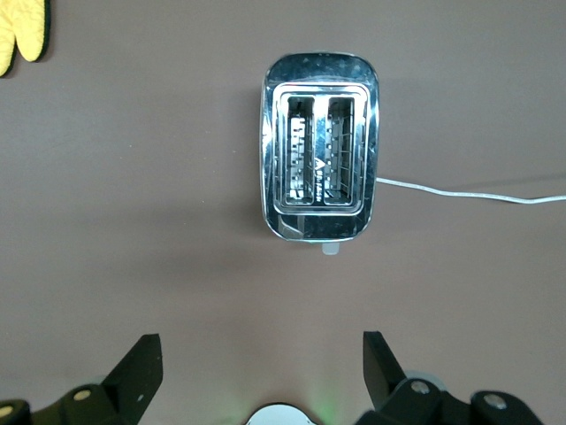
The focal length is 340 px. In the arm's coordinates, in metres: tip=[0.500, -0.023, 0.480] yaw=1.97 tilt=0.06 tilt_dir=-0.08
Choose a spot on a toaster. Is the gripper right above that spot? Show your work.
Toaster: pixel (318, 173)
Spot straight below the gripper: (281, 219)
Error right in the picture ≈ 0.050 m
Error up in the picture ≈ 0.061 m
Picture right, in the arm's axes = (cos(yaw), sin(yaw)) = (cos(1.97), sin(1.97)) = (-0.389, 0.921)
Picture up, in the arm's axes = (-sin(yaw), cos(yaw)) = (-0.921, -0.389)
Move = error right · picture right + error up · picture up = 0.050 · (-0.389, 0.921) + 0.061 · (-0.921, -0.389) = (-0.076, 0.022) m
Target = tip + move = (0.500, -0.023) + (-0.076, 0.022) = (0.424, -0.001) m
Length of the move = √((-0.076)² + 0.022²) = 0.079 m
Lined up (within 0.02 m)? 0.079 ≥ 0.02, so no
